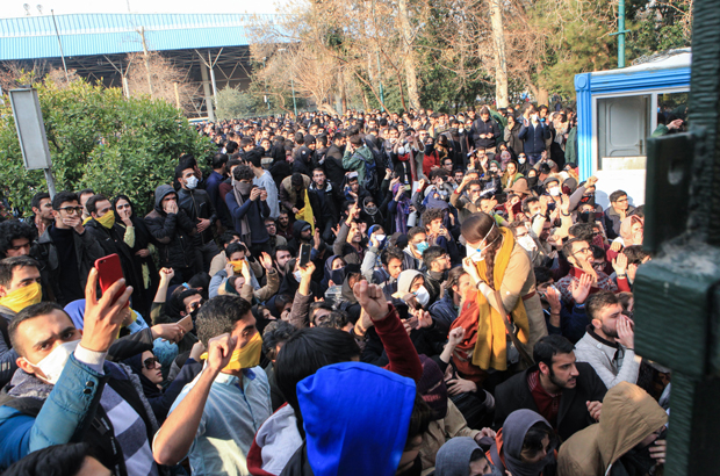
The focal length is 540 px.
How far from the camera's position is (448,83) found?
2531 cm

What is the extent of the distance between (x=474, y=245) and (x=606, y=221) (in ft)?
14.0

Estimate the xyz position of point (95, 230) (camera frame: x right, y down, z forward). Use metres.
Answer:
(-2.45, -0.07, 5.05)

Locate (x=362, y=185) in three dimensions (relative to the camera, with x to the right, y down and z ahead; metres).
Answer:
(0.05, -0.90, 9.22)

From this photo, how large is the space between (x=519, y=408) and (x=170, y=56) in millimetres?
55883

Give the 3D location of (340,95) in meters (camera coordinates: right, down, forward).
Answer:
(-1.04, -7.76, 29.66)

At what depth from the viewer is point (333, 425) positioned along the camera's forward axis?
4.95ft

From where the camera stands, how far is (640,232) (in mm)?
5414

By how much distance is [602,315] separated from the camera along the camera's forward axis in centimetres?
354

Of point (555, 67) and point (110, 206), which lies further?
point (555, 67)

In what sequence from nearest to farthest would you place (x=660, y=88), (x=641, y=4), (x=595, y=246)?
1. (x=595, y=246)
2. (x=660, y=88)
3. (x=641, y=4)

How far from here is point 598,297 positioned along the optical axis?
3.61 m

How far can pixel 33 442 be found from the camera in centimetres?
173

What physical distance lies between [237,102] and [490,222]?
139 feet

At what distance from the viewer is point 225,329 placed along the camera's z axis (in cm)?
258

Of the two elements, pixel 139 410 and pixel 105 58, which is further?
pixel 105 58

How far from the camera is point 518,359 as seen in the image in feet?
12.5

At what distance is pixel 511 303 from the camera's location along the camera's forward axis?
3.49 metres

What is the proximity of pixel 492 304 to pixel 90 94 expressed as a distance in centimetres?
638

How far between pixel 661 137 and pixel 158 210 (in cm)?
586

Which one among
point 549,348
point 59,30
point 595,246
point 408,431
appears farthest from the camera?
point 59,30

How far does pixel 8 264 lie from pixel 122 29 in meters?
55.3

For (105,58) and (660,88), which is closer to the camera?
(660,88)
